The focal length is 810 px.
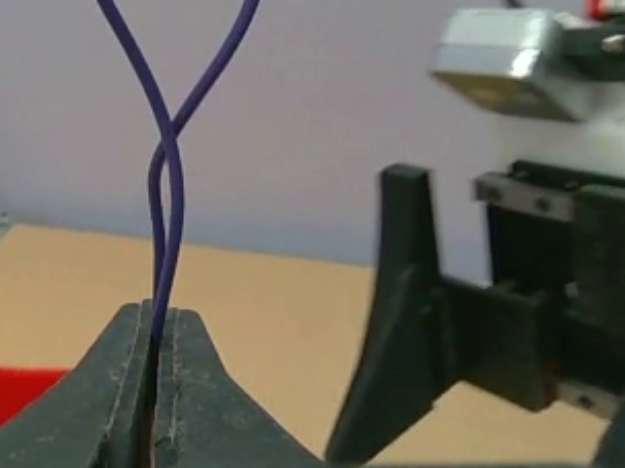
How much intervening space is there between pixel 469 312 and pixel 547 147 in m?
0.078

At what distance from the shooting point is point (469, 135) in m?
0.831

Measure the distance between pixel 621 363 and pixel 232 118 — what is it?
62.1cm

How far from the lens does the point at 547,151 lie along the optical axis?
0.294 meters

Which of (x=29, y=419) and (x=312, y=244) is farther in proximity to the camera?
(x=312, y=244)

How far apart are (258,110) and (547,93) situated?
0.619 meters

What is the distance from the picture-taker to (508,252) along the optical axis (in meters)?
0.326

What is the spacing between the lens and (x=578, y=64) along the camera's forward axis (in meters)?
0.263

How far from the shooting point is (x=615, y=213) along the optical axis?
270 mm

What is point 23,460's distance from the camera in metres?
0.074

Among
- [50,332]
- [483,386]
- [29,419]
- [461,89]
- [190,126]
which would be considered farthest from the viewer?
[190,126]

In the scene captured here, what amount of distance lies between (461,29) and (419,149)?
1.877ft

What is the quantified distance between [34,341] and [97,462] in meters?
0.771

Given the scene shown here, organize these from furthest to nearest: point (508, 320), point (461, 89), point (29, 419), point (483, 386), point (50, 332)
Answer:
1. point (50, 332)
2. point (483, 386)
3. point (508, 320)
4. point (461, 89)
5. point (29, 419)

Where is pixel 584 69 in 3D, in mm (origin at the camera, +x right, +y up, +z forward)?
(84, 51, 265)

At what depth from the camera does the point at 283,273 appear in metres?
0.896

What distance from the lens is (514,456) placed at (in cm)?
68.2

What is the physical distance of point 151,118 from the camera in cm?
89.5

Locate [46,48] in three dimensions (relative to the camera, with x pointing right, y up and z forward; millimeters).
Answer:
(-299, 209, 876)

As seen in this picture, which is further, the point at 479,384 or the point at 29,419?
the point at 479,384

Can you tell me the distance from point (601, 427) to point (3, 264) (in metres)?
0.642

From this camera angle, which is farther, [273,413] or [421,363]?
[273,413]

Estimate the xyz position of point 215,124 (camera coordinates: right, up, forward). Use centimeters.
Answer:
(-10.8, 12.0, 88.3)
